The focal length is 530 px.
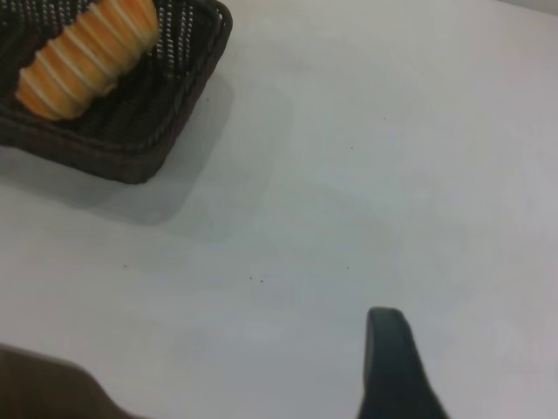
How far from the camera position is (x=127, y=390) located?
1.312 ft

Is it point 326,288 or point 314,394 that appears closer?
point 314,394

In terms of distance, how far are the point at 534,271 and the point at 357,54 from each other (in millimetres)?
300

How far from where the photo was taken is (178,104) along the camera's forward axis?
41.8 centimetres

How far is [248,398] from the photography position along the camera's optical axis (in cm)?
40.6

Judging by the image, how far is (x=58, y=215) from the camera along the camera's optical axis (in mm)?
466

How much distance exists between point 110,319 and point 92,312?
0.01 m

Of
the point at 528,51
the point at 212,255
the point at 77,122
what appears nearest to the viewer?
the point at 212,255

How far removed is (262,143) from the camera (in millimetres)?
530

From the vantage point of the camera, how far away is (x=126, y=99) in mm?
525

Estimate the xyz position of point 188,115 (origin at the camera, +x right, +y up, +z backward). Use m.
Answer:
(-0.068, 0.079, -0.425)

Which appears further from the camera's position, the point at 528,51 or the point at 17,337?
the point at 528,51

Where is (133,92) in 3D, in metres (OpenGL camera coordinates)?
(-0.140, 0.120, -0.530)

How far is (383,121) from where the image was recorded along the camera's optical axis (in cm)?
56.1

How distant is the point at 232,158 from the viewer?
516 millimetres

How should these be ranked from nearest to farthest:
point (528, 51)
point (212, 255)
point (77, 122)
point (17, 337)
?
point (17, 337) < point (212, 255) < point (77, 122) < point (528, 51)

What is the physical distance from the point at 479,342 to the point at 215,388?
22.2 cm

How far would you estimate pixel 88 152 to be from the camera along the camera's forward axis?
15.33 inches

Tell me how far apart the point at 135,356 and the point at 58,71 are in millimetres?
256

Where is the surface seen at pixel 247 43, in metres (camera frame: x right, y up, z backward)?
(-0.030, 0.192, -0.598)

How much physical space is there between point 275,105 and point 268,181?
9.7 cm

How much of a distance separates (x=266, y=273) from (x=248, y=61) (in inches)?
9.97

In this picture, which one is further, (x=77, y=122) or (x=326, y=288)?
(x=77, y=122)
